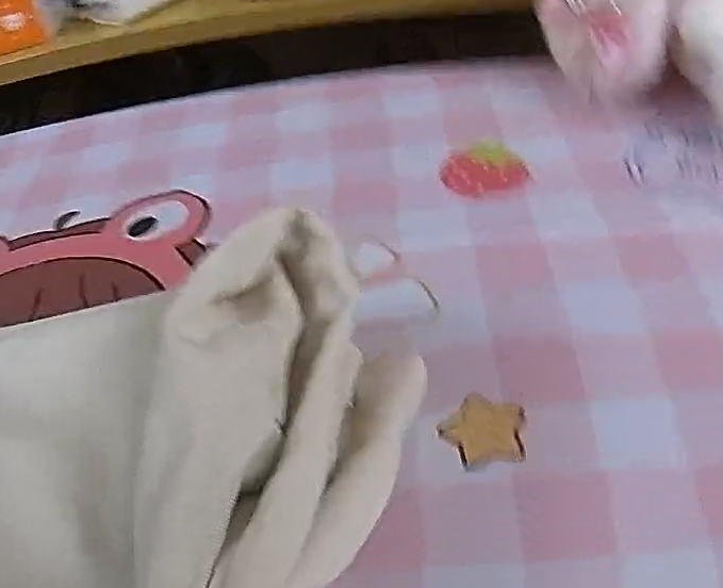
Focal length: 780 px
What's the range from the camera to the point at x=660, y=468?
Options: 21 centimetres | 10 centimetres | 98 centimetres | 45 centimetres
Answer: 21 centimetres
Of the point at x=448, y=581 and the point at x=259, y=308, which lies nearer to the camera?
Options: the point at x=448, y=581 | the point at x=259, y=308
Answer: the point at x=259, y=308
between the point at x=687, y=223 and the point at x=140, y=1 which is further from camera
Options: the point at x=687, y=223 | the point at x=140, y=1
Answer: the point at x=140, y=1
